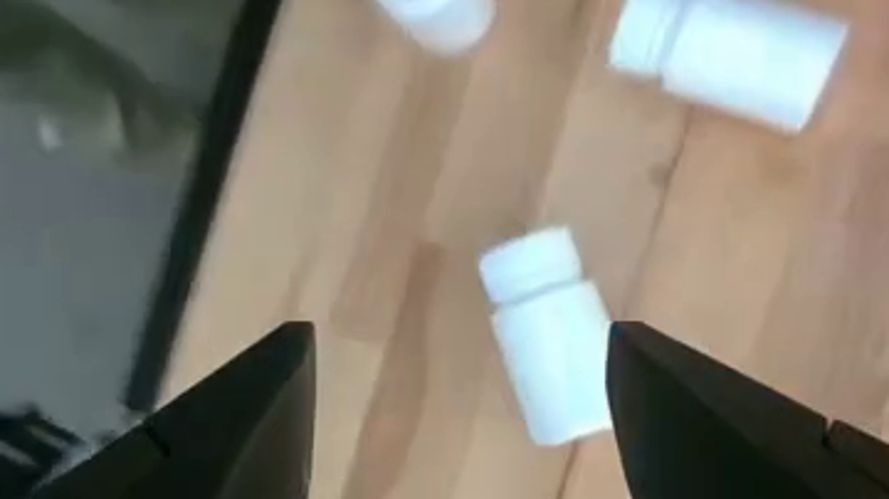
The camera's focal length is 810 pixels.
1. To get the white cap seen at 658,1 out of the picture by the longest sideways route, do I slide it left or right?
left
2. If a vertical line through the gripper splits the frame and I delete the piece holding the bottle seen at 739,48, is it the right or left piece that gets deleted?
right
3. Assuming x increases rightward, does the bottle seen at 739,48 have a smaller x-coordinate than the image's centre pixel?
no
